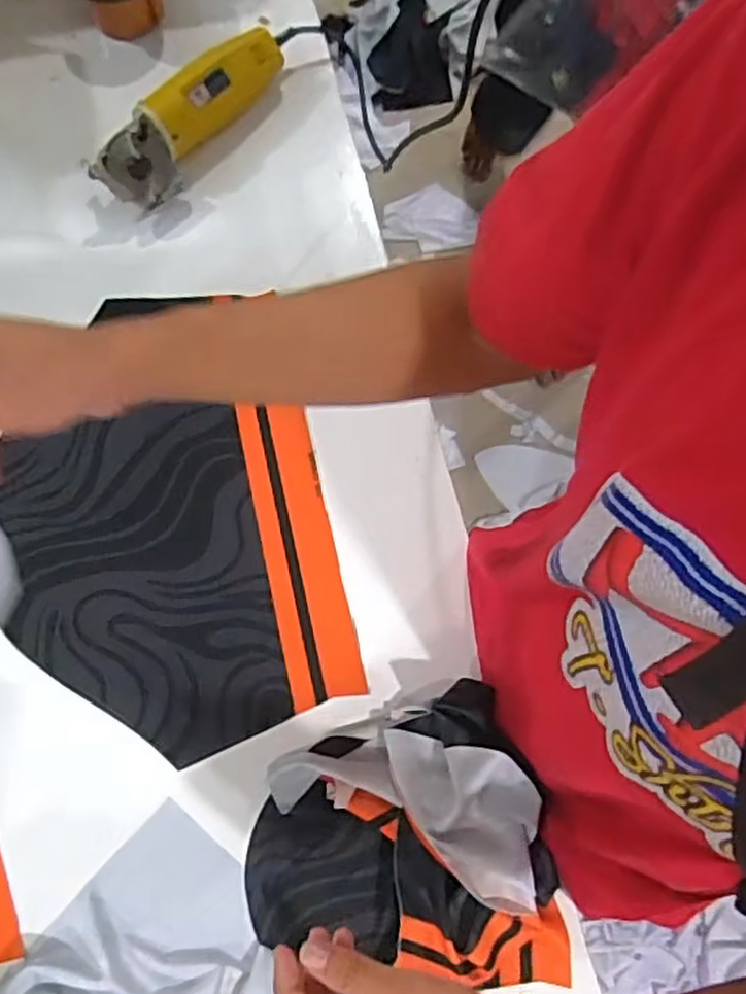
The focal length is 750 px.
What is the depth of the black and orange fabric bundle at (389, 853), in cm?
57.2
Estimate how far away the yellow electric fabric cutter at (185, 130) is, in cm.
78.7
